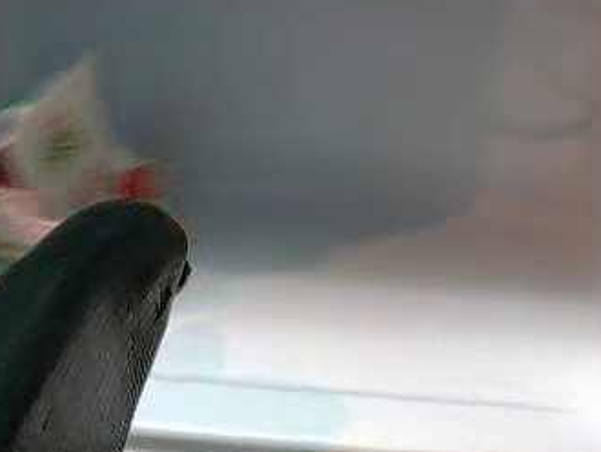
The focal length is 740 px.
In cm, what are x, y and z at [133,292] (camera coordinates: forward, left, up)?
(8.6, 1.9, -0.7)

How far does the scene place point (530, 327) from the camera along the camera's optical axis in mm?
343

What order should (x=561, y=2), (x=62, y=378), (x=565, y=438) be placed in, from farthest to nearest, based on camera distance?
(x=561, y=2) > (x=565, y=438) > (x=62, y=378)

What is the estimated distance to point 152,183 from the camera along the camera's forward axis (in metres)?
0.429

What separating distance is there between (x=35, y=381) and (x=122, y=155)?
1.042 feet

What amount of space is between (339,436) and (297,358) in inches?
1.88

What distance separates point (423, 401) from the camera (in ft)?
0.996

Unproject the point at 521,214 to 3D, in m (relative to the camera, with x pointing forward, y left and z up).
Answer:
(0.407, -0.124, 0.007)

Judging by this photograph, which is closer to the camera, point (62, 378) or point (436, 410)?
point (62, 378)

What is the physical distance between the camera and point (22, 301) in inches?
2.84

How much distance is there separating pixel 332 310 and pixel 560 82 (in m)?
0.171

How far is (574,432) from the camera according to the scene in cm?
28.6

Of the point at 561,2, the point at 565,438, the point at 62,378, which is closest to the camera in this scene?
the point at 62,378

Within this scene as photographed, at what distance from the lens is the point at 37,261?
79mm

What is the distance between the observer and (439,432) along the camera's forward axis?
0.950 ft

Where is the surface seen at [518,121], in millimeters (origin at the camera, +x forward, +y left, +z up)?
(397, -120, 58)

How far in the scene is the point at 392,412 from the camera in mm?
299

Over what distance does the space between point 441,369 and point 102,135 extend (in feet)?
0.625

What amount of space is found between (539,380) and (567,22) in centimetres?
17.7

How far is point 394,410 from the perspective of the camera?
0.299 meters

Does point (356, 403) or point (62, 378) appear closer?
point (62, 378)

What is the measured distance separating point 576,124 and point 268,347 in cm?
20.2
